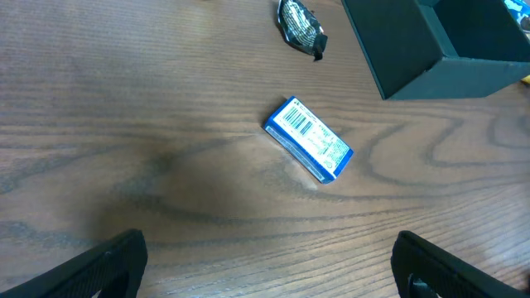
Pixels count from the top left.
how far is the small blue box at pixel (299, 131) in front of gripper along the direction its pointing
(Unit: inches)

~5.6 in

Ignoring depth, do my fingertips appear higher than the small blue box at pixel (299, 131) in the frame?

no

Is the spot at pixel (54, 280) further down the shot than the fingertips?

yes

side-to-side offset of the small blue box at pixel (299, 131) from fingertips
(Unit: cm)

2.8 cm right

